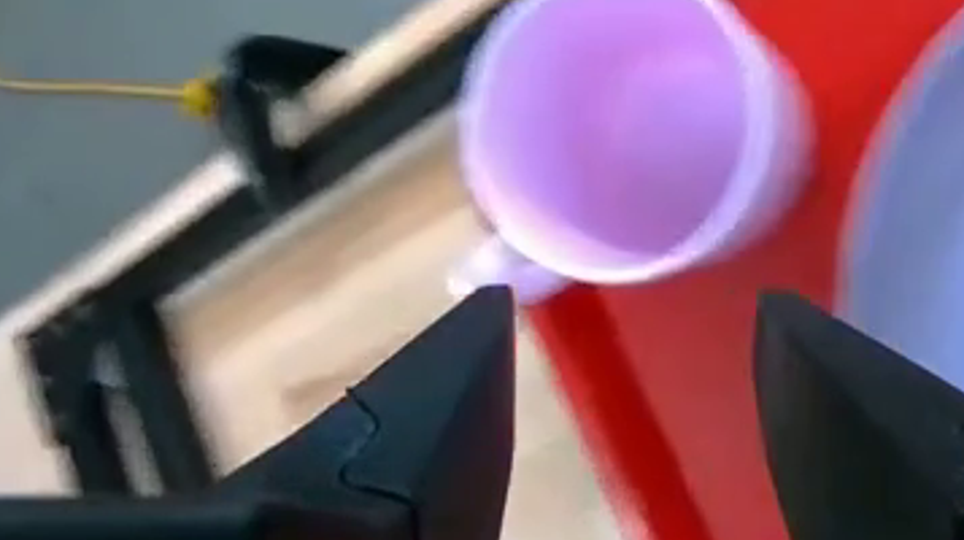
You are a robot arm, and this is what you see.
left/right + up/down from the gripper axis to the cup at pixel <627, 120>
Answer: You'd move 1.0 cm to the right and 3.0 cm down.
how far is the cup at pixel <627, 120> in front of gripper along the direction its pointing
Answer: Still 20.4 cm.
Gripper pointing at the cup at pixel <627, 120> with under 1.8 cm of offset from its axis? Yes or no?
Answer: no
